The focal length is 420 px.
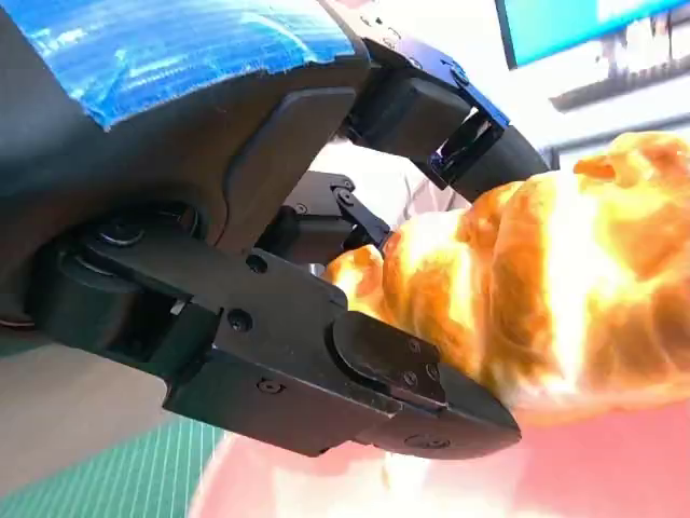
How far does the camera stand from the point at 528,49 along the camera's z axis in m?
0.824

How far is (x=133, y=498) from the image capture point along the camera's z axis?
0.949ft

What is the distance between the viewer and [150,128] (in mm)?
52

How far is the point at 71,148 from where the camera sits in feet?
0.161

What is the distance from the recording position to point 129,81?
1.97 inches
